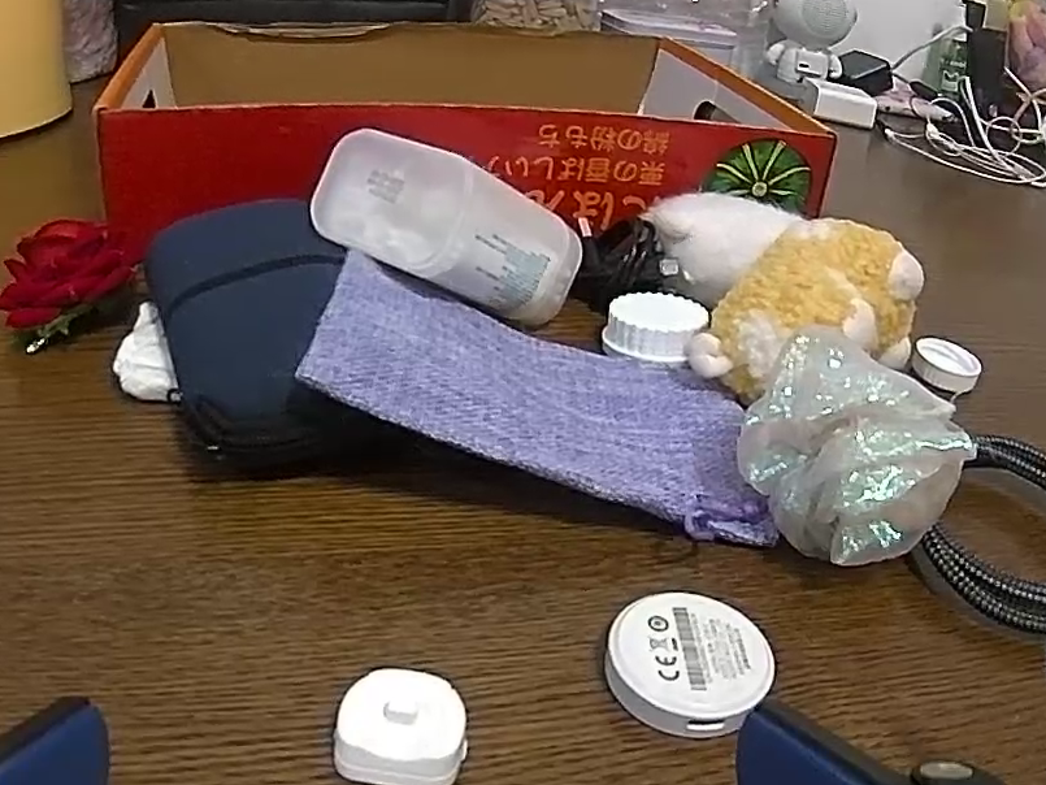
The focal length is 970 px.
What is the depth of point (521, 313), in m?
0.347
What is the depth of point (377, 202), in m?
0.309
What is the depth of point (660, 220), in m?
0.363
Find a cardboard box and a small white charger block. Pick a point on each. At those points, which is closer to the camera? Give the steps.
Cardboard box: pixel (217, 115), depth ≈ 35.7 cm
Small white charger block: pixel (398, 719), depth ≈ 19.9 cm
Depths: 19.9 < 35.7
Answer: small white charger block
